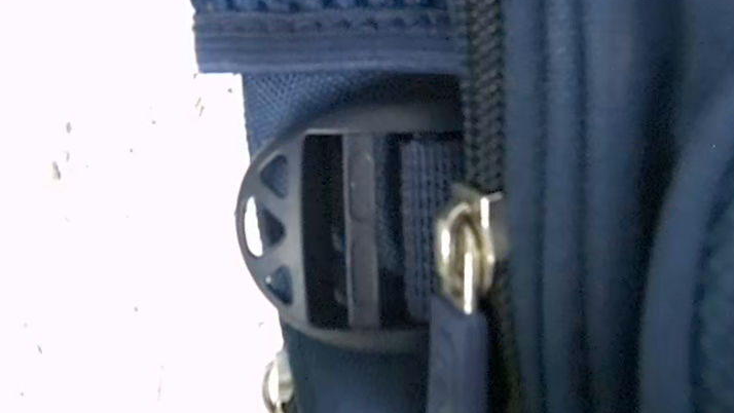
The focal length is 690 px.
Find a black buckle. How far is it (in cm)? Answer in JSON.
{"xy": [320, 181], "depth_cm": 9.8}
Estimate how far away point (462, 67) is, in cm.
8.8
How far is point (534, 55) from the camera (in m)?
0.079
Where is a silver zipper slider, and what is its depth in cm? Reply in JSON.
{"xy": [470, 232], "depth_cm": 8.6}
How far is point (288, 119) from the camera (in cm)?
9.8
